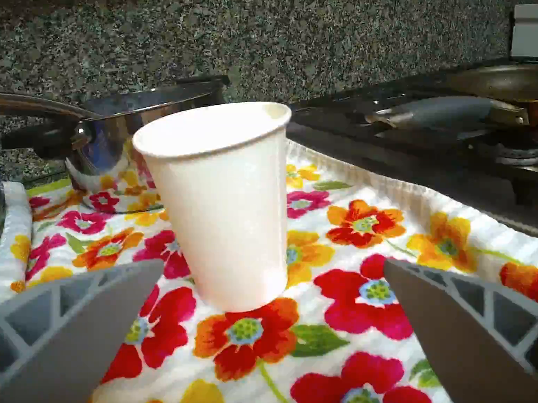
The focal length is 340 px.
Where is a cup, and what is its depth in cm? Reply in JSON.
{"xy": [215, 160], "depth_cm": 14.7}
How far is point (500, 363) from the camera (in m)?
0.059
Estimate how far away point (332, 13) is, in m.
0.691
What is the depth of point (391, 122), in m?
0.225
